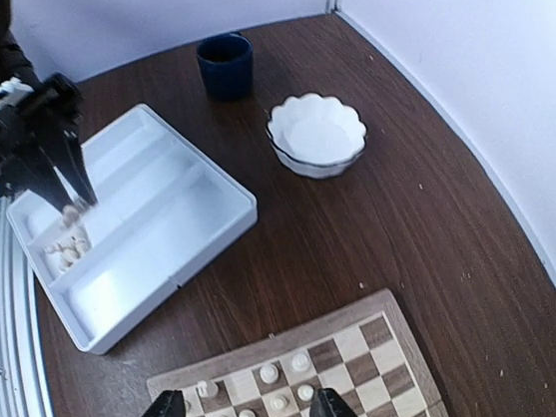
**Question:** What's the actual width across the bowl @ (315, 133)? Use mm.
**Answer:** Roughly 135mm.

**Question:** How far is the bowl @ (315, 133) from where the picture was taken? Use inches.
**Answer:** The camera is 19.0in from the bowl @ (315, 133).

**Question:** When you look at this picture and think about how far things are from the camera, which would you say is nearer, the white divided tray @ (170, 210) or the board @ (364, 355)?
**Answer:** The board is closest.

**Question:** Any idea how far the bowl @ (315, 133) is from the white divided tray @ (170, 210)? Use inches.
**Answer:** Best guess: 9.4in.

